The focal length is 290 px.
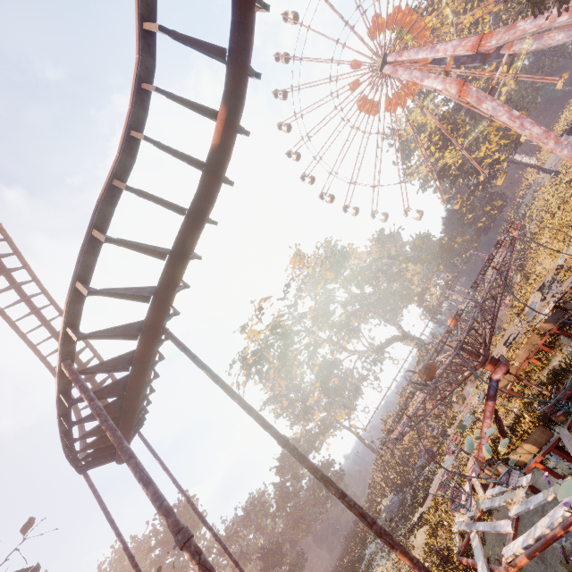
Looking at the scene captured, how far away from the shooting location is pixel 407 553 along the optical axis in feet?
13.5

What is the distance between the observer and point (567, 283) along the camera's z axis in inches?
634

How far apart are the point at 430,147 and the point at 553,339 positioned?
47.9 metres

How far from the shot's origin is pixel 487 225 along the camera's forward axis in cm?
5362

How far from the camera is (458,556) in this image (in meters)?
8.84

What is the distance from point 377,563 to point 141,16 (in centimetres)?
2598

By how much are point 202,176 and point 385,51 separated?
169 ft

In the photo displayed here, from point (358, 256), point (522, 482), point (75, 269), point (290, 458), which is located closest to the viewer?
point (75, 269)

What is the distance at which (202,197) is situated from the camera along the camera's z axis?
5145 millimetres

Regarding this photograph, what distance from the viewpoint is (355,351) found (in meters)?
43.8

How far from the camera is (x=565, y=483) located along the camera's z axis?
4.28m

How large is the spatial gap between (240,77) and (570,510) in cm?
996

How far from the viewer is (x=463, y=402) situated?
26.9m

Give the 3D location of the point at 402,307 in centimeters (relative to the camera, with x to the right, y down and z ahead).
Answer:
(2707, 487, 6638)

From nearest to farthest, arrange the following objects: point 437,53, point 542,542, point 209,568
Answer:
point 209,568
point 542,542
point 437,53

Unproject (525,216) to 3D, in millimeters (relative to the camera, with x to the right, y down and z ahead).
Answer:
(44879, -13002, 53688)

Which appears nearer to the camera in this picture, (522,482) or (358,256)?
(522,482)

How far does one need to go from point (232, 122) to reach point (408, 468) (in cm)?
3846

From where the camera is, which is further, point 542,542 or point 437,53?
point 437,53

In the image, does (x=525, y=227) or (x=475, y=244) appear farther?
(x=475, y=244)

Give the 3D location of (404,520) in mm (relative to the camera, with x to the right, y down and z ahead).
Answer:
(9232, 18290, 22297)

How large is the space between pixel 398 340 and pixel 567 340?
115ft

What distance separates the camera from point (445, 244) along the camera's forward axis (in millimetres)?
68688
